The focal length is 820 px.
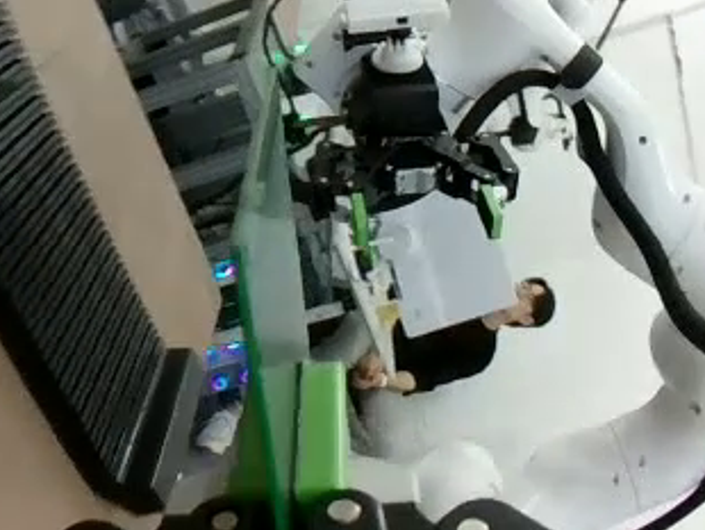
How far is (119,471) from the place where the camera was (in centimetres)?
56.4

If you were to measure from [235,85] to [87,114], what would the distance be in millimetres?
1727

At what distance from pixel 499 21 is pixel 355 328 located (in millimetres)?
2287

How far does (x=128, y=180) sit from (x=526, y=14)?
0.41m

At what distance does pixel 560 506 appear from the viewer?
2.701ft

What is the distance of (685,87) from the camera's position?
3.95m

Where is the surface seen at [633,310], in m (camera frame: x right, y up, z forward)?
(1.387, -0.241, 3.918)

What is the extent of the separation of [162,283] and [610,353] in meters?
3.33

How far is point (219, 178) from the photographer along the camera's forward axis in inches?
98.88

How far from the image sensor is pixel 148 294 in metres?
0.76

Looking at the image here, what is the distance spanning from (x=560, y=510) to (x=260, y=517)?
0.77 m

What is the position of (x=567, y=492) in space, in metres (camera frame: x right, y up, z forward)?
(0.226, -0.239, 0.825)

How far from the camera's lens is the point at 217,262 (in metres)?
2.82

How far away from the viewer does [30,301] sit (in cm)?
51.3

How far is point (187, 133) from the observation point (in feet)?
8.30

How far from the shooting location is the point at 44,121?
1.954 ft

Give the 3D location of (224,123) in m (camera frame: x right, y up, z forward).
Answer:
(-0.397, 0.436, 2.509)

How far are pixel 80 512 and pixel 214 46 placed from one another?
83.43 inches
